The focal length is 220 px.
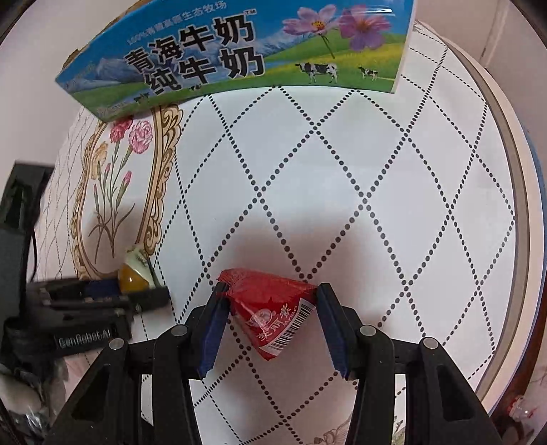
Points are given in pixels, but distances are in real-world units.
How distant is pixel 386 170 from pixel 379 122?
1.56 inches

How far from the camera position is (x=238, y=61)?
5.38 inches

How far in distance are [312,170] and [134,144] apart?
7.92 inches

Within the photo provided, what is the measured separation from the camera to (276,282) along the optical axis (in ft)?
0.372

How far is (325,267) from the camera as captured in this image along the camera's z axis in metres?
0.125

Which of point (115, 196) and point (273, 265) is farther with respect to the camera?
point (115, 196)

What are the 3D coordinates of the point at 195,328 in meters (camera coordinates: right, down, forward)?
(-0.031, 0.041, 0.075)

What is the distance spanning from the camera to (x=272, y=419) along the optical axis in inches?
4.57

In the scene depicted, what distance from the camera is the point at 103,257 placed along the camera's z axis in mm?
194

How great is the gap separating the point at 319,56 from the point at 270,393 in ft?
0.800

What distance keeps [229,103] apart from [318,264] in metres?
0.149

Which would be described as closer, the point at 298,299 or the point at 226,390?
the point at 298,299

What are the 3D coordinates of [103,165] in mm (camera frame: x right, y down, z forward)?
(-216, -75, 213)

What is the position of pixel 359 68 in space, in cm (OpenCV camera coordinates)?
(6.5, -11.7, 12.7)

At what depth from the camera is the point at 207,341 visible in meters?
0.072

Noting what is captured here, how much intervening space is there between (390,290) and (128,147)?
0.939ft

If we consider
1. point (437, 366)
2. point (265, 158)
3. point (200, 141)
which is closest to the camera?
point (437, 366)

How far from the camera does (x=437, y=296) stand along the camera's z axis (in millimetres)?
108

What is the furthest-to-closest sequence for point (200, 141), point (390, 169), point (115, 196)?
point (115, 196), point (200, 141), point (390, 169)

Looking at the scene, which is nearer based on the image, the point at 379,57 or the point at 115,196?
the point at 379,57

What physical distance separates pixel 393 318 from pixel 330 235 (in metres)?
0.067

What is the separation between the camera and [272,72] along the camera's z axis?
0.485 feet

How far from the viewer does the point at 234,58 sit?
13.4cm
